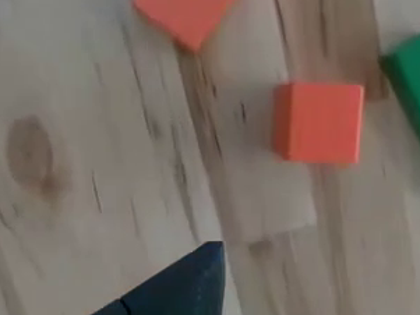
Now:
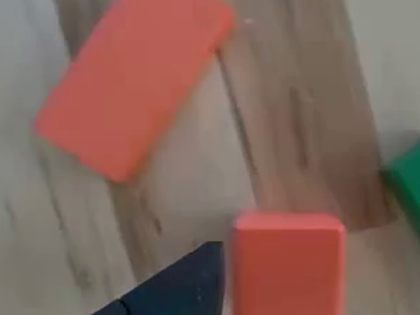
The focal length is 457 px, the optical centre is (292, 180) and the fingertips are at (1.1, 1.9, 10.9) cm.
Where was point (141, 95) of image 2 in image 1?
out of view
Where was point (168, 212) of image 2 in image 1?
[222, 80]
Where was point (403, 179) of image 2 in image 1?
[399, 60]
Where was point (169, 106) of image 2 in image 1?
out of view
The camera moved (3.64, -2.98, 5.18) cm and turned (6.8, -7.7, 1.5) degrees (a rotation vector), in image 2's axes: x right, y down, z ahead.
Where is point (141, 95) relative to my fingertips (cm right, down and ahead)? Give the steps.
Same point in image 1: out of view, so can't triangulate
Estimated depth ≈ 13.0 cm
Right of the camera = (x - centre x) × depth / focal length = (141 - 292) × 13.0 / 457 = -4.3 cm
Down from the camera = (y - centre y) × depth / focal length = (95 - 180) × 13.0 / 457 = -2.4 cm
From the fingertips = (right, down, depth) - fingertips = (-4.3, -2.4, 13.0) - (1.1, 1.9, 10.9) = (-5.4, -4.3, 2.1) cm
Would closing now pinch that exact spot? no
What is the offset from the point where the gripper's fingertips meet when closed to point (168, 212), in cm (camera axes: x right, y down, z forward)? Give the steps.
Same point in image 1: (222, 80)
Lens distortion: small
With the camera's turn undone = (222, 80) rotated by (-6.8, 7.7, -1.5) degrees = (283, 138)
Disparity in x = 283 - 168 = 115 px
Pixels from centre = 283 - 292 = -9 px
Depth = (focal length × move right - pixels from centre × move ahead) / disparity = (457 × 3.64 - (-9) × 5.18) / 115 = (1663.48 - (-46.62)) / 115 = 1710.1 / 115 = 14.9 cm
Right of the camera = (x - centre x) × depth / focal length = (168 - 292) × 14.9 / 457 = -4.0 cm
Down from the camera = (y - centre y) × depth / focal length = (212 - 180) × 14.9 / 457 = 1.0 cm
From the fingertips = (right, down, depth) - fingertips = (-4.0, 1.0, 14.9) - (1.1, 1.9, 10.9) = (-5.1, -0.9, 4.0) cm
Would closing now pinch that exact spot? no
